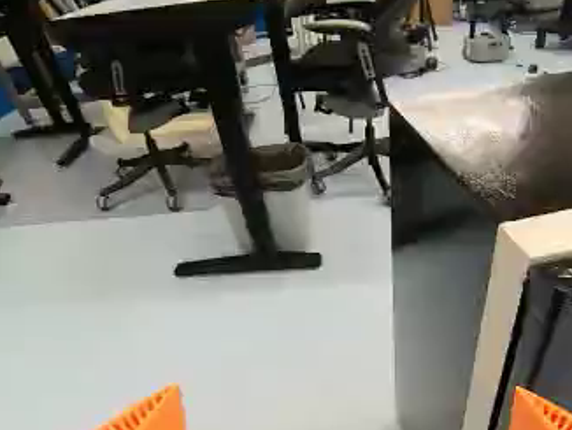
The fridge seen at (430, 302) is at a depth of 21.4 inches.
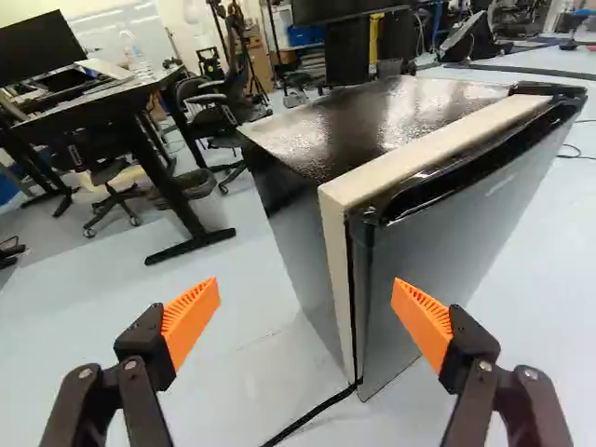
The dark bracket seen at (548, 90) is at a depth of 13.5 inches.
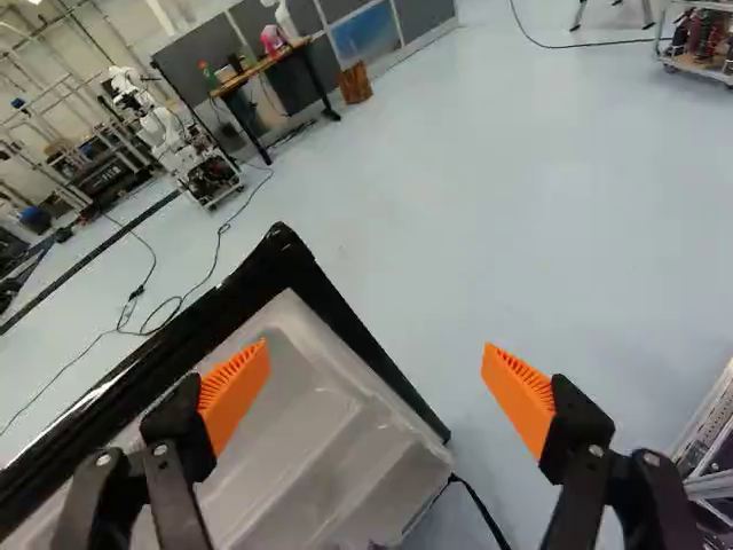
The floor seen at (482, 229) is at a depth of 49.9 inches.
